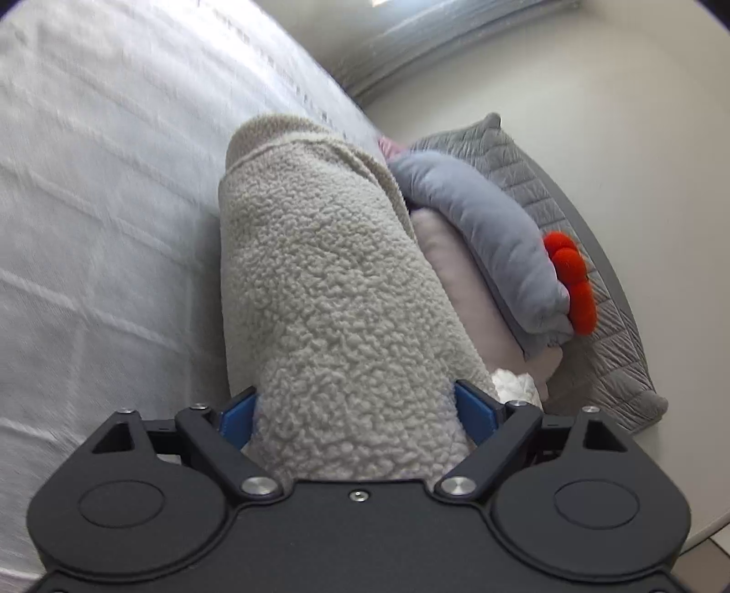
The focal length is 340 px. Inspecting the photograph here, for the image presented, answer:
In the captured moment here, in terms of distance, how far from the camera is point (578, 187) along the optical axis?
51.32 inches

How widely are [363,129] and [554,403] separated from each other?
1.287 m

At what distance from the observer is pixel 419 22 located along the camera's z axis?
5.452 ft

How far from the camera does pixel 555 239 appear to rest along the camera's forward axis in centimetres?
93.6

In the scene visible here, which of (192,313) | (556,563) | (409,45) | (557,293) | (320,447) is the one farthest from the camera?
(409,45)

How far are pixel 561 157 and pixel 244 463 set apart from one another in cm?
187.7

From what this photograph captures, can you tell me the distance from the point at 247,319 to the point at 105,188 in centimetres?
14.2

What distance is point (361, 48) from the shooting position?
5.880 ft

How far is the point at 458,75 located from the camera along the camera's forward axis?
1.930m

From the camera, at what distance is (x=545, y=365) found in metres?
0.858

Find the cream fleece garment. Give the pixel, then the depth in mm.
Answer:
(333,292), 136 mm

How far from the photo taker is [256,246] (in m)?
0.155

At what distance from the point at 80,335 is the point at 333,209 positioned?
140 mm

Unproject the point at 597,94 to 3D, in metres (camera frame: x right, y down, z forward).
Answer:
(1.413, -1.258, 1.316)

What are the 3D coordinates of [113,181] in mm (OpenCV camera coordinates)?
(-163, -84, 171)

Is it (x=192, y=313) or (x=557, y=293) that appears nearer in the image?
(x=192, y=313)

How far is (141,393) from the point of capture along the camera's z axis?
0.140 metres

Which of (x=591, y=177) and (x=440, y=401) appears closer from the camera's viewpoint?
(x=440, y=401)
